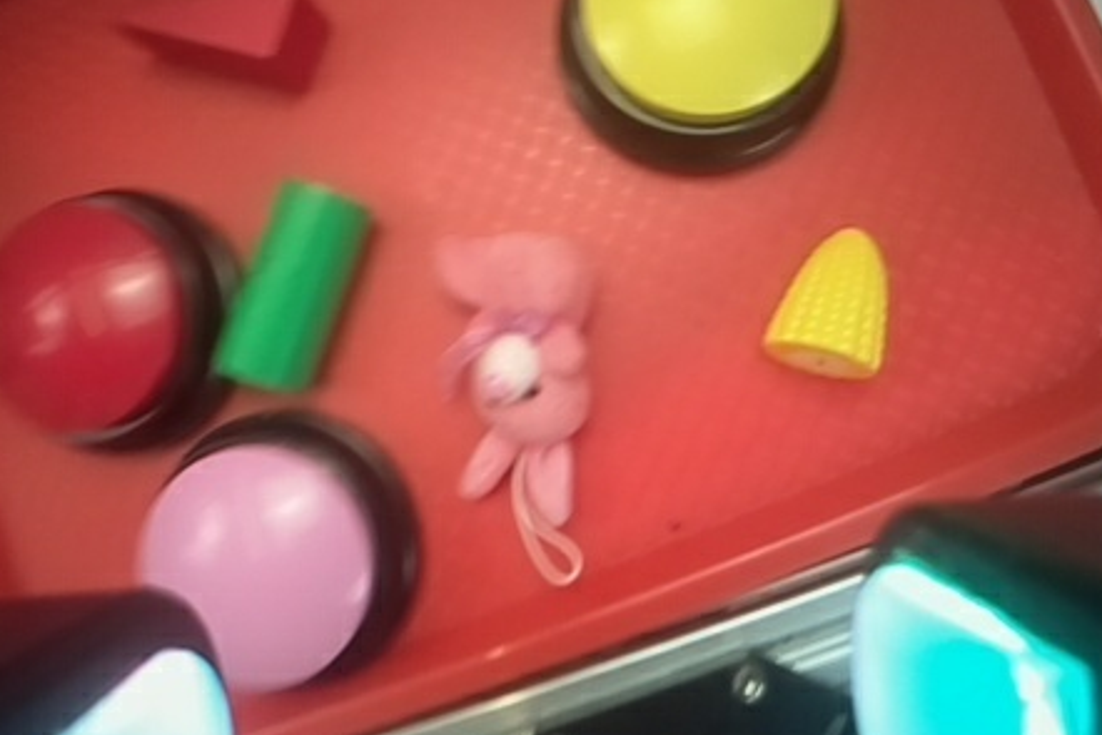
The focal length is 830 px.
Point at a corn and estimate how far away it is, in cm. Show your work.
Location: (826, 327)
Edge pixels: (818, 371), (853, 231)
Apparent span = √((853 − 818)² + (371 − 231)²) = 144 px
Real span ≈ 4.2 cm
Distance = focal length × real span ÷ apparent span = 830 × 4.2 ÷ 144 = 24.2 cm
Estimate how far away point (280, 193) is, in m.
0.238
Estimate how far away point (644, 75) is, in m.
0.225
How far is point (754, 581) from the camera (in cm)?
23.2
